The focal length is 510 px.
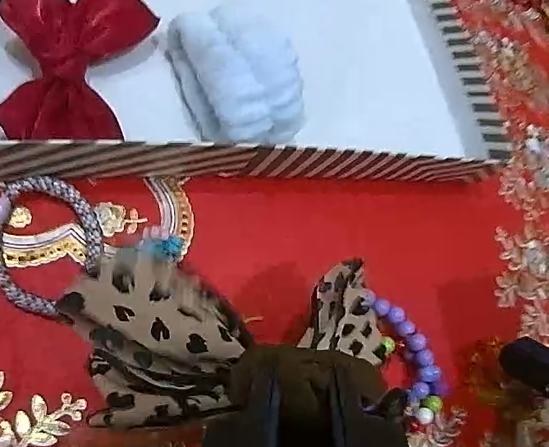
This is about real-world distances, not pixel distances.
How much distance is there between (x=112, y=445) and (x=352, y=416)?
135 mm

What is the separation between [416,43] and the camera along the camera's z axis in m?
0.366

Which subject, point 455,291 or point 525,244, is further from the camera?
point 525,244

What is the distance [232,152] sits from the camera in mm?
226

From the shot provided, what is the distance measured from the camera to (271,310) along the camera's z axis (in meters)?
0.240

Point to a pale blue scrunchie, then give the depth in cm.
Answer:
(241, 76), 23.2 cm

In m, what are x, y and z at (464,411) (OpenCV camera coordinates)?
(0.110, 0.108, 0.265)

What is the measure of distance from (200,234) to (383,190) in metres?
0.119

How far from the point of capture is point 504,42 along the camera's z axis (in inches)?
17.43

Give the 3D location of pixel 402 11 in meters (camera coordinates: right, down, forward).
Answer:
(0.101, -0.173, 0.377)

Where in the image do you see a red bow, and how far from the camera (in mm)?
(69, 60), 219 mm

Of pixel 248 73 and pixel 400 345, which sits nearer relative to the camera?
pixel 248 73

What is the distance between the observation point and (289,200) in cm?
26.7

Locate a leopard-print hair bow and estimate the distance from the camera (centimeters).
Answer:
(159,335), 14.3 centimeters

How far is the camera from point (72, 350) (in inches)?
7.70

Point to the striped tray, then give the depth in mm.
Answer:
[217, 158], 230 mm

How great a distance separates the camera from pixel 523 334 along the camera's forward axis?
0.307m

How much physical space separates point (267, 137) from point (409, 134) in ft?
0.403

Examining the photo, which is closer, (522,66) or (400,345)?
(400,345)

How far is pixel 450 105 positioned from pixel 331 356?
0.272 metres

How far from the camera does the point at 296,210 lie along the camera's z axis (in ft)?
0.873

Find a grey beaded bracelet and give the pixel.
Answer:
(36, 237)
